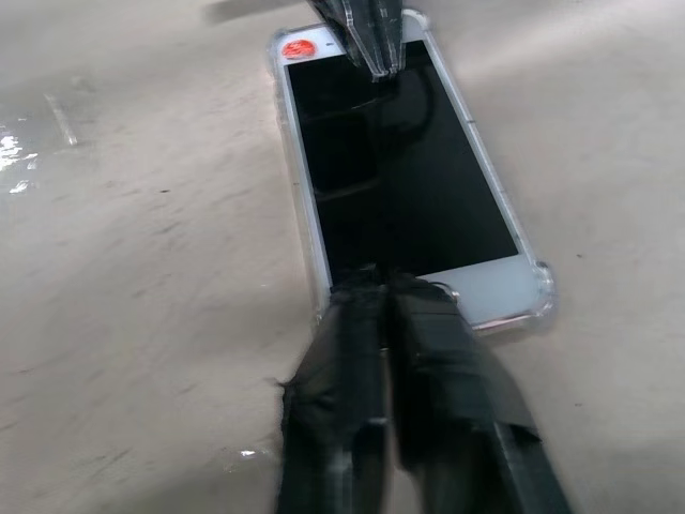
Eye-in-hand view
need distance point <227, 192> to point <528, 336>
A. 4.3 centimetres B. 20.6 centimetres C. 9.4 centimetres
C. 9.4 centimetres
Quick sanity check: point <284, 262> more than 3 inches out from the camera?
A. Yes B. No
A. Yes
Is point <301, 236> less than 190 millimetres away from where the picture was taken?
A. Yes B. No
A. Yes
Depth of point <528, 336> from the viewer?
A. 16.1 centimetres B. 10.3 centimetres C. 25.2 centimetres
B. 10.3 centimetres
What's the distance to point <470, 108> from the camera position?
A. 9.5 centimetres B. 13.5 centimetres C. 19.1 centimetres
B. 13.5 centimetres
